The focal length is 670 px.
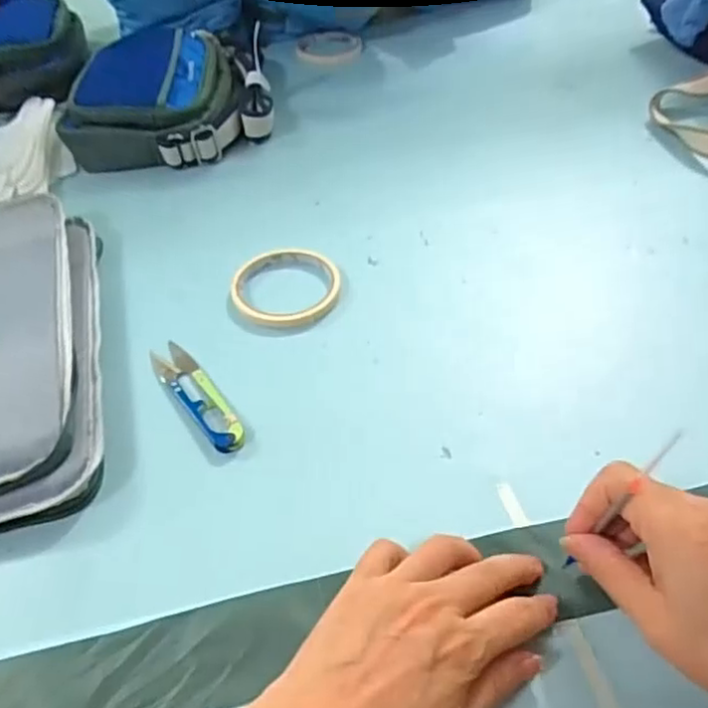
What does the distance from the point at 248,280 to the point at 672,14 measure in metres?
0.577

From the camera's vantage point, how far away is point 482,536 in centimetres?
39.1

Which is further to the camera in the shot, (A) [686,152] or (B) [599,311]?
(A) [686,152]

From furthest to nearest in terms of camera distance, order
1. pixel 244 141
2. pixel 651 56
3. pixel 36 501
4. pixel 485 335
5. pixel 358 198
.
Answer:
1. pixel 651 56
2. pixel 244 141
3. pixel 358 198
4. pixel 485 335
5. pixel 36 501

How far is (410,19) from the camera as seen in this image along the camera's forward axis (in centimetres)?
89.6

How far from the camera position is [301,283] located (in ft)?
1.808

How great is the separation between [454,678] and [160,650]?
6.36 inches

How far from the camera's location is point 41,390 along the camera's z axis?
44.4 cm

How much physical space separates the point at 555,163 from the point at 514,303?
0.218 m

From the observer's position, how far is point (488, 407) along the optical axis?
0.458 metres

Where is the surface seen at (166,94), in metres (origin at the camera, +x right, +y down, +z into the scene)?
(-0.188, -0.260, 0.669)

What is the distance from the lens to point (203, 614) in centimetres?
36.8

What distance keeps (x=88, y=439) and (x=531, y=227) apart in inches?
16.14

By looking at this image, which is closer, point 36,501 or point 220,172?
point 36,501

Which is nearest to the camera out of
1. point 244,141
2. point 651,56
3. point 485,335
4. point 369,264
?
point 485,335

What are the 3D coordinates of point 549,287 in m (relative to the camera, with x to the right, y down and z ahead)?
(0.159, -0.054, 0.542)

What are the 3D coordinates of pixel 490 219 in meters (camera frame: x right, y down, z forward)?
(0.126, -0.124, 0.613)

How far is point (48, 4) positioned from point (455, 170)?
1.941 ft

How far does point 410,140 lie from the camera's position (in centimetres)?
70.2

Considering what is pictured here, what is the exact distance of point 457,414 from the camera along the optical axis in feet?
1.493

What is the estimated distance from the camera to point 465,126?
0.716 metres

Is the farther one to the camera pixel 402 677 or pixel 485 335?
pixel 485 335

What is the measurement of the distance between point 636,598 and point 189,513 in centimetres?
26.0
